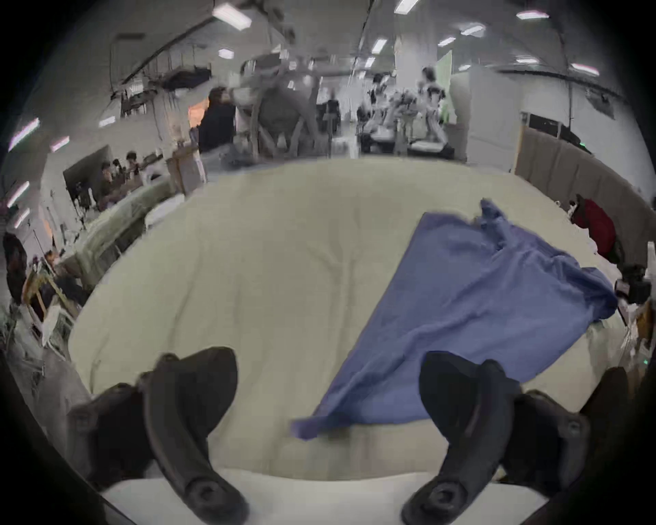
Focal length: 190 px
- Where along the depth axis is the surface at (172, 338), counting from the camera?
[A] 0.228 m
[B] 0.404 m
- A
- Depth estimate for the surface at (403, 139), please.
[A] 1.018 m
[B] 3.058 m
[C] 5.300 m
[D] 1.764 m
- B
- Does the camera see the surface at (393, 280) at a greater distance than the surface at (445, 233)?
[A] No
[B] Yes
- A
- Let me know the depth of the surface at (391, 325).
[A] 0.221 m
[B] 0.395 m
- A
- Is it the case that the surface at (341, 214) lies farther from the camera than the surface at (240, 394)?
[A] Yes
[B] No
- A
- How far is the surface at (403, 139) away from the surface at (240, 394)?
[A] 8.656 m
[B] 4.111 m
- B
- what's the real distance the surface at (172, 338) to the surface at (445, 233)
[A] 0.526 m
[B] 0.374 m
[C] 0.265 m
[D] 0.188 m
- A
